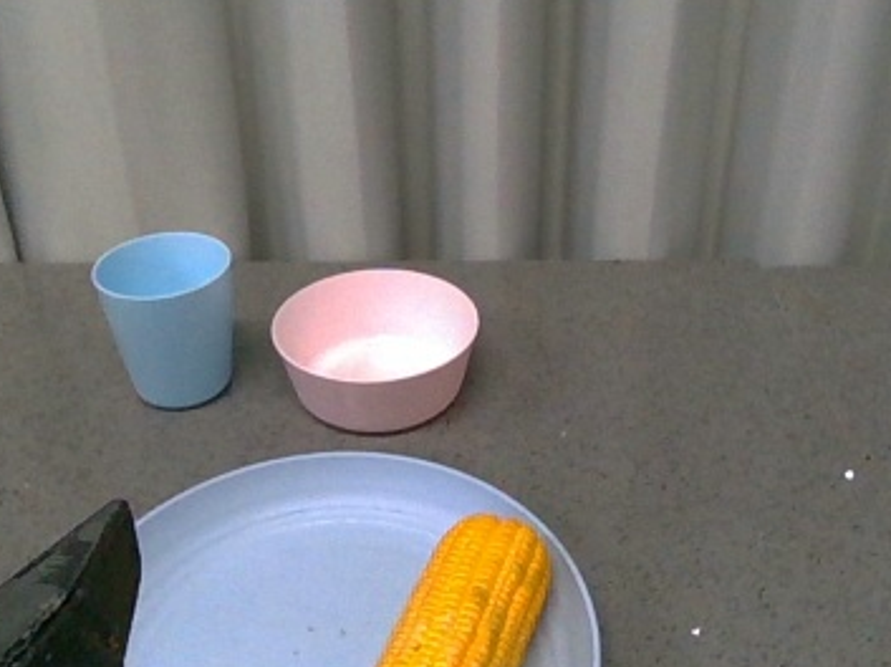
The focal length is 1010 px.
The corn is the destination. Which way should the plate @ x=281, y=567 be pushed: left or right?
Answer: right
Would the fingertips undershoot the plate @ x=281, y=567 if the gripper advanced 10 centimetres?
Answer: yep
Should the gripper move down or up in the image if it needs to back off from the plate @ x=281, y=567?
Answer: up
